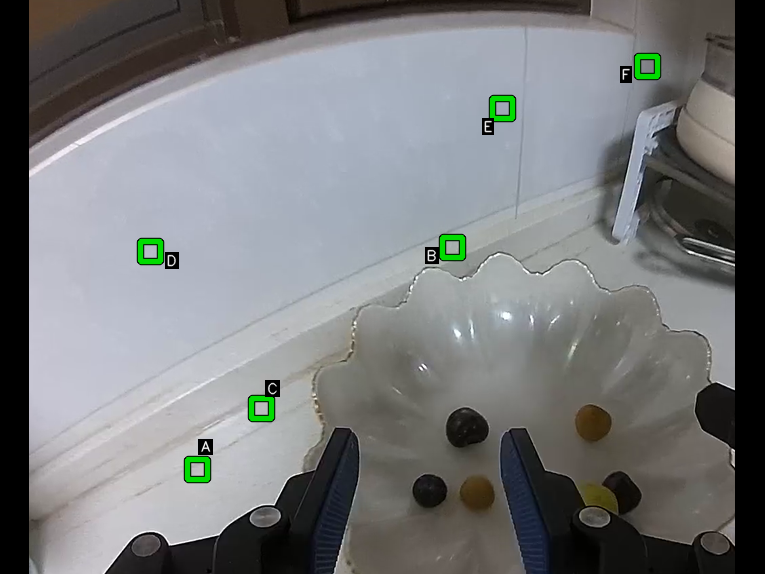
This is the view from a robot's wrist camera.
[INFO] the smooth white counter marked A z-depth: 11.6 inches.
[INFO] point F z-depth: 15.1 inches.
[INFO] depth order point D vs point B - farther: Point B.
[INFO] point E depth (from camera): 13.0 inches.
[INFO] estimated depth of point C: 13.1 inches.
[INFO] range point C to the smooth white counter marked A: 3.1 inches.
